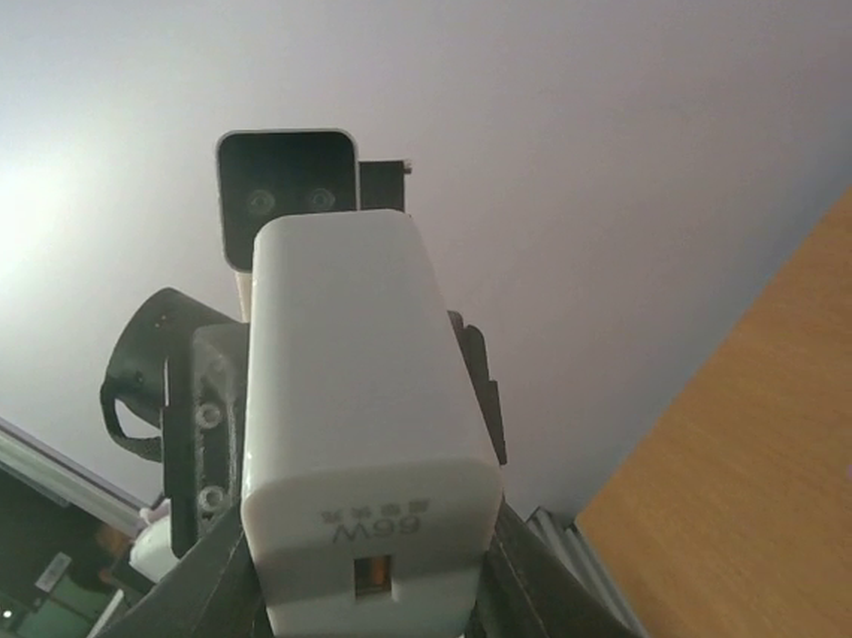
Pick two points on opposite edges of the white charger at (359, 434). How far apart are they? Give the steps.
Real size ≈ 2.6 cm
Opposite edges: (245, 443), (485, 426)
Apparent size = √((485 − 245)² + (443 − 426)²) = 241 px
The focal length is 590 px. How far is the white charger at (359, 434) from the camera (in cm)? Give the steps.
Distance from the camera = focal length × real size ÷ apparent size = 590 × 2.6 ÷ 241 = 6.4 cm
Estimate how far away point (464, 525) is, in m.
0.067
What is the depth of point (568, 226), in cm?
66.8
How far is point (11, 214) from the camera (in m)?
0.669
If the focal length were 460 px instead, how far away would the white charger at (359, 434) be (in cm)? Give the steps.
Distance from the camera = focal length × real size ÷ apparent size = 460 × 2.6 ÷ 241 = 5.0 cm
